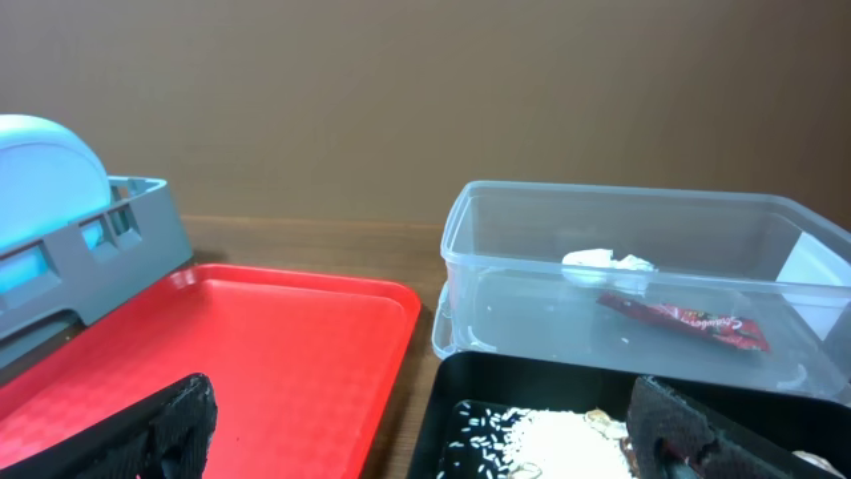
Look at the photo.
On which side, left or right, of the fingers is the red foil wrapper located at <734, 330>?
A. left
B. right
B
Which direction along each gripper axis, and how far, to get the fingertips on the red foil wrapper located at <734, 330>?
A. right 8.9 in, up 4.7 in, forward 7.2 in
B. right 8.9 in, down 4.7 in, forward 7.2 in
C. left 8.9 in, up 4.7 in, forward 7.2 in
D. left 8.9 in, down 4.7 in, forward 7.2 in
B
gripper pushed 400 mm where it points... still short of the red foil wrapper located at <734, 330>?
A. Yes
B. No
B
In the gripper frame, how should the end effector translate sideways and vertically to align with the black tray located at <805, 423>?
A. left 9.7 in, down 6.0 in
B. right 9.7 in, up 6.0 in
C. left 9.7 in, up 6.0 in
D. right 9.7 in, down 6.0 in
D
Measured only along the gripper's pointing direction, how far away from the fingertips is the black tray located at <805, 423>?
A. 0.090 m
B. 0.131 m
B
